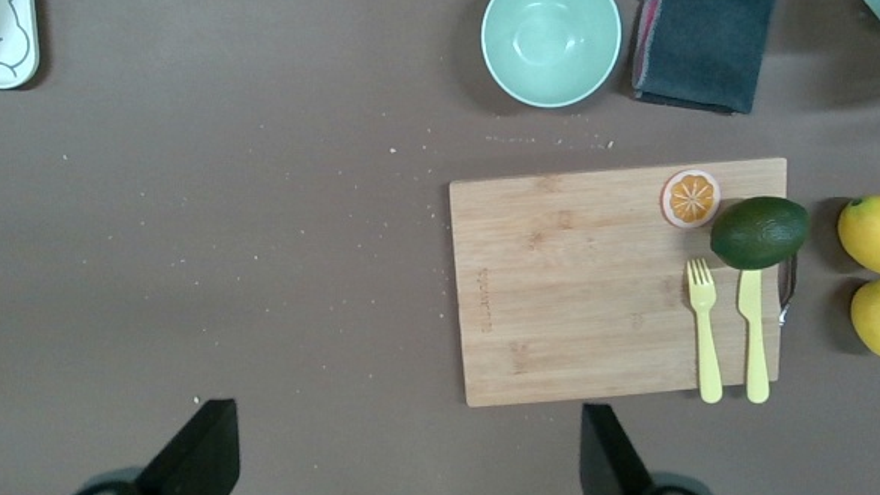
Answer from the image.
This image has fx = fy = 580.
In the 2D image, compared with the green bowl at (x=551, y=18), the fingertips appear lower.
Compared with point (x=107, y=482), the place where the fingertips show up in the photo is higher.
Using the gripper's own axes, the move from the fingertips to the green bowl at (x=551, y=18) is 4.1 inches right, 7.3 inches up and 15.4 inches forward.
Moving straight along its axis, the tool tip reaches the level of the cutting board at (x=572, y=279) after 16.1 inches.
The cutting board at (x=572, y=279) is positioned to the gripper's right.
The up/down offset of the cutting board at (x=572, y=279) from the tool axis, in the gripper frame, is 2.4 inches down.
